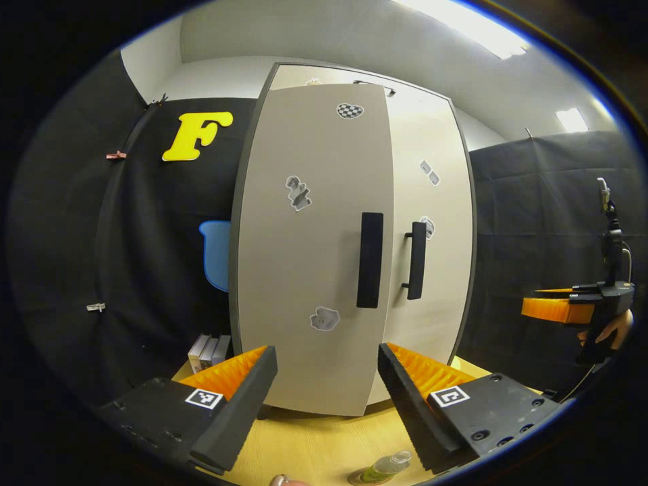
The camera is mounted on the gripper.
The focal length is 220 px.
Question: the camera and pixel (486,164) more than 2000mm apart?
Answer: nope

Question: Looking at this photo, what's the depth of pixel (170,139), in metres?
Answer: 0.659m

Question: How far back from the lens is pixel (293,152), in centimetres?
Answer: 34.1cm

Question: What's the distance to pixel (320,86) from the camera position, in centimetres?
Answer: 33.8cm

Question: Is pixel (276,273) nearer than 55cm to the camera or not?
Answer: yep

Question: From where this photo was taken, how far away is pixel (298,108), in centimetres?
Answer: 34.3cm

